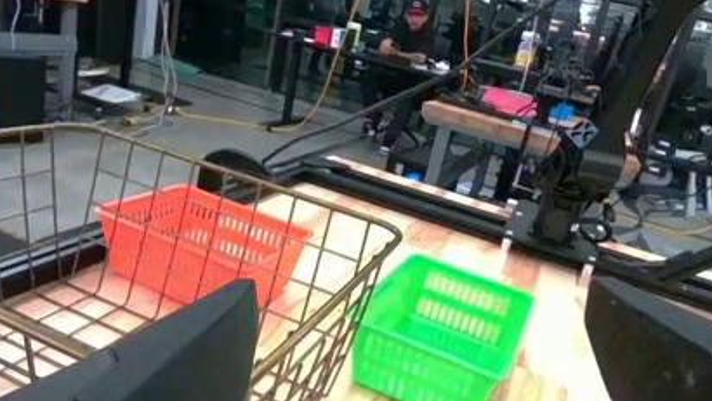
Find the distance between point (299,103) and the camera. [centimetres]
The camera is 408.9 cm from point (299,103).
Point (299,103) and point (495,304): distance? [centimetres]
Estimated: 373.7 cm.
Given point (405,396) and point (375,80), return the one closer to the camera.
Point (405,396) is the nearer one.
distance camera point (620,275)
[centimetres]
Looks like 71.5 cm.
